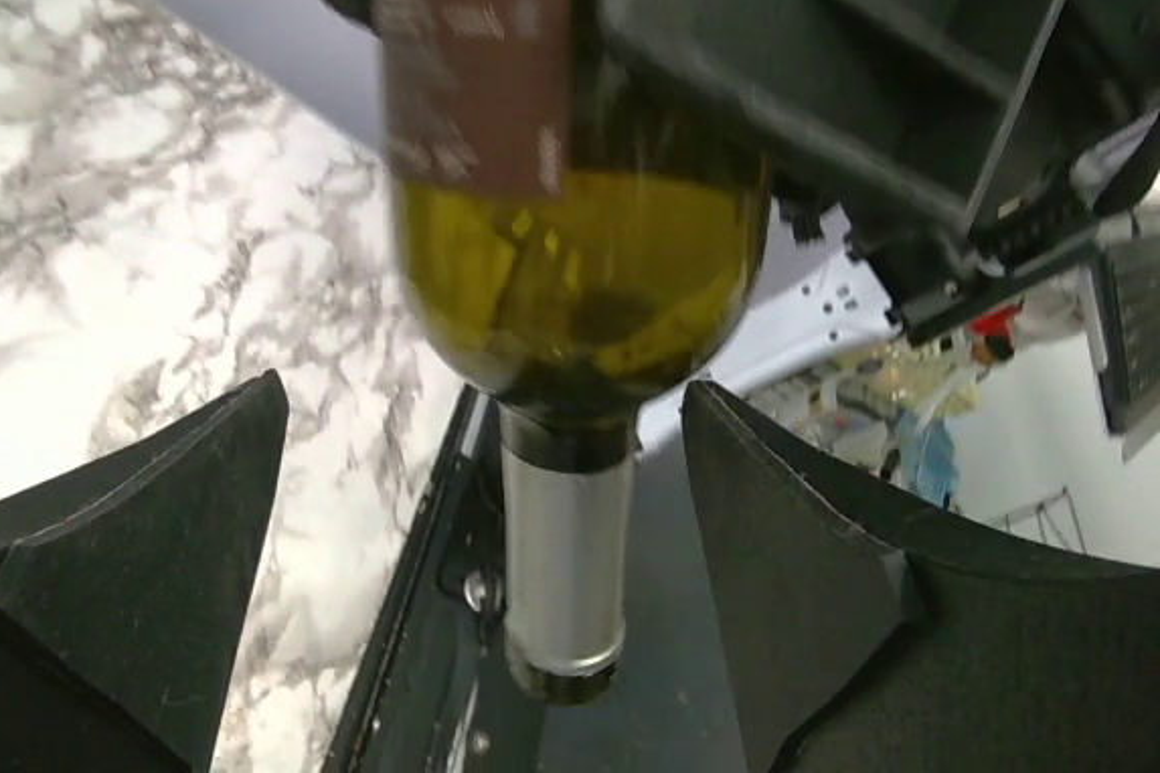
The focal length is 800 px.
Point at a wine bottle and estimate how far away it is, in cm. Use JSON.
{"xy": [582, 217], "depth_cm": 12.5}
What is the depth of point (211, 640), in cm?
11.3
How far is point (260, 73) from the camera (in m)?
0.742
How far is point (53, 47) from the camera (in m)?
0.611
